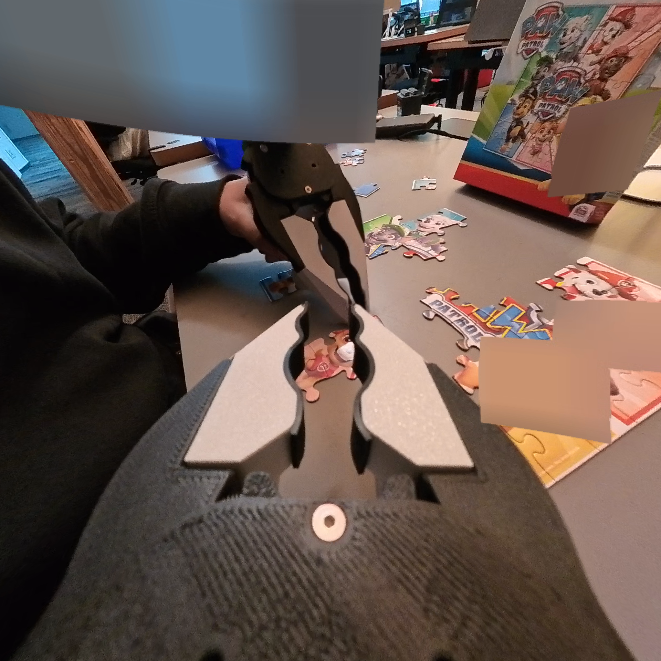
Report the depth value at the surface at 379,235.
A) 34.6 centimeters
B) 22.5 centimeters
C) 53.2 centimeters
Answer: A)
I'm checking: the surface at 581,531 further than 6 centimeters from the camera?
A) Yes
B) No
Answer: A)
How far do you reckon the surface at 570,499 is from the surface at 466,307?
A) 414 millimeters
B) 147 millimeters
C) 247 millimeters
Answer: B)
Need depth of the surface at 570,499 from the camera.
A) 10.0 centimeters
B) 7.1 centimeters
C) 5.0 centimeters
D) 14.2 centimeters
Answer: D)
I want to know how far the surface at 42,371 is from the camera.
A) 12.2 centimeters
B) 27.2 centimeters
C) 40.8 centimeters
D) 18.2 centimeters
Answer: D)
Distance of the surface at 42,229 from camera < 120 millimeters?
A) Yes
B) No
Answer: B)
